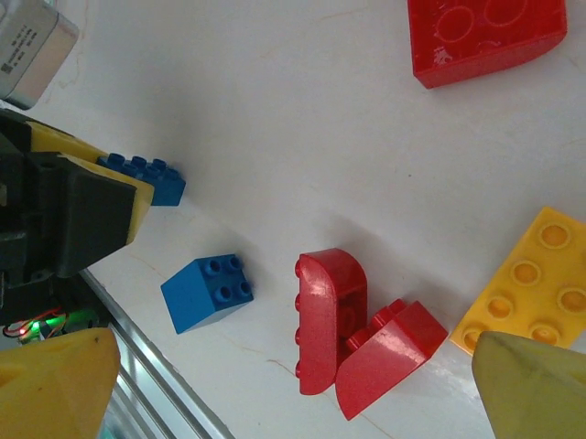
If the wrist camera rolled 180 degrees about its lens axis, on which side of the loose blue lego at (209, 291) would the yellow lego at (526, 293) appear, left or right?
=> Left
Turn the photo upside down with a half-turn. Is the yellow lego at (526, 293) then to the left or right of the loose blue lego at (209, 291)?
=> Left
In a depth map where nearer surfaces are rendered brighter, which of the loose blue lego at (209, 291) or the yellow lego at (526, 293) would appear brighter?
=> The yellow lego
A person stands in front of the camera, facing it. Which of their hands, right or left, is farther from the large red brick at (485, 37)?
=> Right
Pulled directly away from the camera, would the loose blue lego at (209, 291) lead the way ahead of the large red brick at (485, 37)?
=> Yes
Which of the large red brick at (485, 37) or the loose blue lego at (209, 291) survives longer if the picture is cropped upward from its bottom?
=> The large red brick
